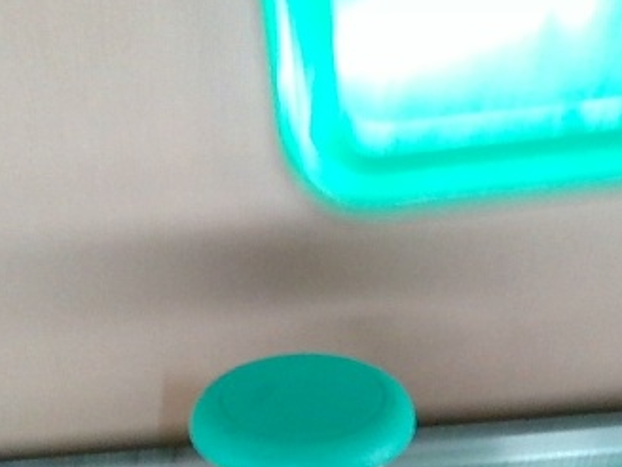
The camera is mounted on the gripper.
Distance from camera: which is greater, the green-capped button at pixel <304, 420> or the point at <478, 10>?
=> The point at <478, 10>.
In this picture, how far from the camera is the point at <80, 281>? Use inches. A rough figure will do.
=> Somewhere near 11 inches.
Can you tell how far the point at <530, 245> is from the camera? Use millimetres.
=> About 256 millimetres from the camera.
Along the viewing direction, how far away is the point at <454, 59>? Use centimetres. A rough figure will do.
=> Approximately 25 centimetres.
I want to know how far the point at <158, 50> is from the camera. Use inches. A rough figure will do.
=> The depth is 10 inches.
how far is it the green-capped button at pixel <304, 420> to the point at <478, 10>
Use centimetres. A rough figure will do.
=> That's roughly 17 centimetres.
